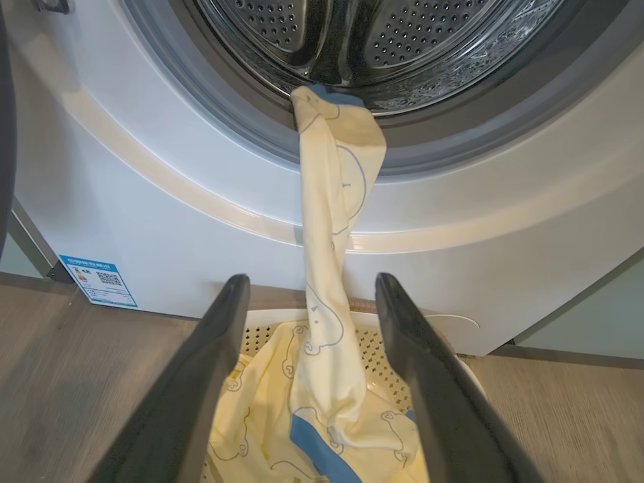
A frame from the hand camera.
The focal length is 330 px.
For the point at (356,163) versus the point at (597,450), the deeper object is the point at (597,450).
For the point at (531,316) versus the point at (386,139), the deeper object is the point at (531,316).
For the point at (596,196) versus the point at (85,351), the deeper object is the point at (85,351).
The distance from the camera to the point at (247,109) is 24 centimetres.
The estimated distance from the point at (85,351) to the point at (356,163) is 46 centimetres.
